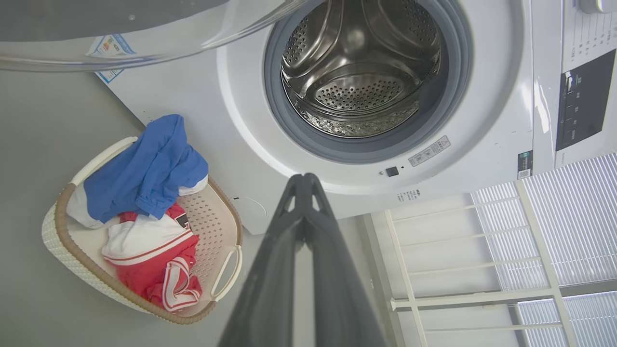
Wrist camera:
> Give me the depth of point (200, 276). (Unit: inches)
18.9 inches
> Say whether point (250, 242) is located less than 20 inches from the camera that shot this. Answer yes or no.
No
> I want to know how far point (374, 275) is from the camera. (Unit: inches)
72.1 inches
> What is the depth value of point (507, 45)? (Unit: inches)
13.1 inches
